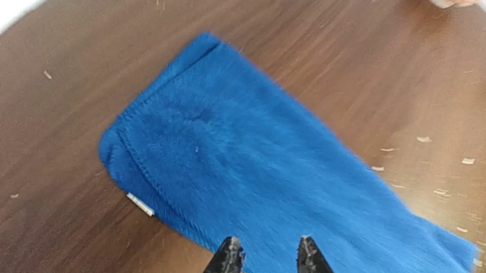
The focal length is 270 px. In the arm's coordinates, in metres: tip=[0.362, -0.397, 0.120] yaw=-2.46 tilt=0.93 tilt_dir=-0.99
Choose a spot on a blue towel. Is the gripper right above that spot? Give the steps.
Blue towel: pixel (221, 153)
Where the gripper would land: (250, 248)
Gap right in the picture: about -0.025 m
Gap up in the picture: about 0.076 m
Picture right, in the arm's axes = (cos(yaw), sin(yaw)) = (cos(-2.46), sin(-2.46)) = (-0.777, -0.630)
Picture up, in the arm's axes = (-sin(yaw), cos(yaw)) = (0.630, -0.777)
Move = gap right * picture right + gap up * picture up = -0.025 * (-0.777, -0.630) + 0.076 * (0.630, -0.777) = (0.067, -0.043) m
New position = tip + move = (0.362, -0.397) + (0.067, -0.043) = (0.429, -0.440) m
Length of the move = sqrt(0.067^2 + (-0.043)^2) = 0.080 m
Lined up (within 0.02 m)? 0.080 >= 0.02, so no
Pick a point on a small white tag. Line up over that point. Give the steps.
Small white tag: pixel (146, 209)
Where the gripper would land: (250, 248)
Gap right in the picture: about -0.081 m
Gap up in the picture: about 0.024 m
Picture right, in the arm's axes = (cos(yaw), sin(yaw)) = (cos(-2.46), sin(-2.46)) = (-0.777, -0.630)
Picture up, in the arm's axes = (-sin(yaw), cos(yaw)) = (0.630, -0.777)
Move = gap right * picture right + gap up * picture up = -0.081 * (-0.777, -0.630) + 0.024 * (0.630, -0.777) = (0.078, 0.032) m
New position = tip + move = (0.362, -0.397) + (0.078, 0.032) = (0.440, -0.365) m
Length of the move = sqrt(0.078^2 + 0.032^2) = 0.084 m
Lined up to begin with (within 0.02 m)? 0.084 >= 0.02, so no
